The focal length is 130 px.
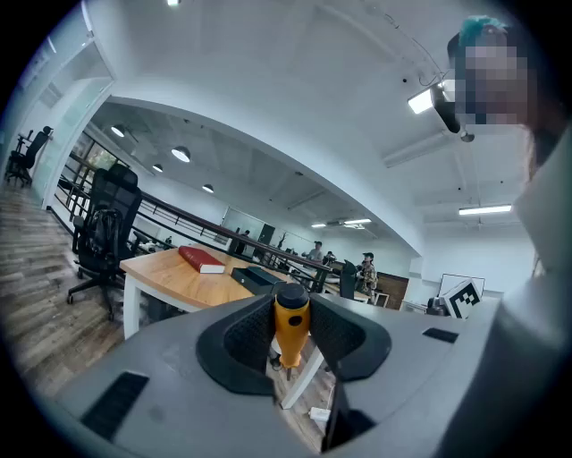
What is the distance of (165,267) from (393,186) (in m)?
3.85

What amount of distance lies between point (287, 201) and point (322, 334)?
20.398 feet

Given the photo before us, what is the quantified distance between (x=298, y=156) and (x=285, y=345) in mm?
1960

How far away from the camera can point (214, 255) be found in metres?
1.05

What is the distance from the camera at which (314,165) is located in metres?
1.80

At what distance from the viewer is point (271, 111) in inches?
64.06

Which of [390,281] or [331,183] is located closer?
[331,183]

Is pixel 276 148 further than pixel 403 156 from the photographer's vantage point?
No

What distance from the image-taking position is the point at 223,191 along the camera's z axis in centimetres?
560.0

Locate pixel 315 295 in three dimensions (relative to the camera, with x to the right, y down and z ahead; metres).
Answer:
(0.021, 0.054, 0.102)

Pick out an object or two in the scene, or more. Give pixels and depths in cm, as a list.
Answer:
- handle [292,323]: 9.6 cm

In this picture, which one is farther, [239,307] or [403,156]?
[403,156]

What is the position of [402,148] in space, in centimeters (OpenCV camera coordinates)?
(223.1, -156.4, 195.9)

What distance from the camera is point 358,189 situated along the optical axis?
2127 mm

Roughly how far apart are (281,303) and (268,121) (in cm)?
219.2

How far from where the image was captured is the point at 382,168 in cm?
245.0

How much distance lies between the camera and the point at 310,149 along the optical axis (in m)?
1.82

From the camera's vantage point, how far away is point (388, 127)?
5.736ft
